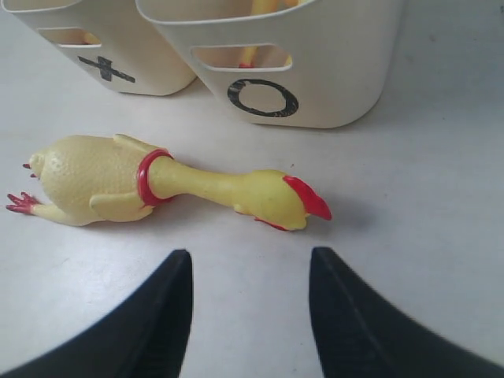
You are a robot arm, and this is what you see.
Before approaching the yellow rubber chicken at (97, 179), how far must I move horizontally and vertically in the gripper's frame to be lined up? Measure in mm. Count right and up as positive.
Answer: (-132, -54)
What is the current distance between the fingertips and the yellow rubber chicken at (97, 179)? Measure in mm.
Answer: 263
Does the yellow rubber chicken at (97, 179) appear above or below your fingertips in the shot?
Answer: above
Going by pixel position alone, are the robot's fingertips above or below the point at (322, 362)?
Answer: above
